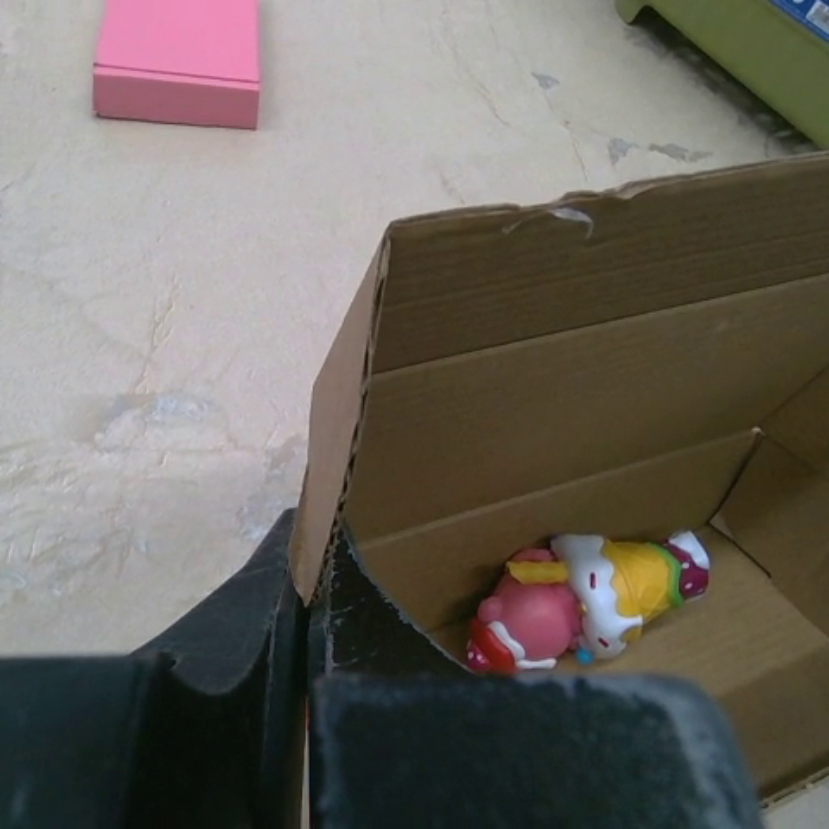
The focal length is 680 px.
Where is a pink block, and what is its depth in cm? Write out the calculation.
Pixel: (177, 61)
Edge pixels: (95, 64), (258, 64)
Size in pixels = 258 - 95 = 163 px
Physical size ≈ 7.9 cm
Distance = focal length · physical size / size in pixels = 680 · 7.9 / 163 = 33.0 cm
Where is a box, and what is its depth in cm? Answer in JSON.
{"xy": [648, 358], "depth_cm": 15.8}
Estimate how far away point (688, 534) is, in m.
0.214
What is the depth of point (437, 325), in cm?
12.4
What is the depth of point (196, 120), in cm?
34.7
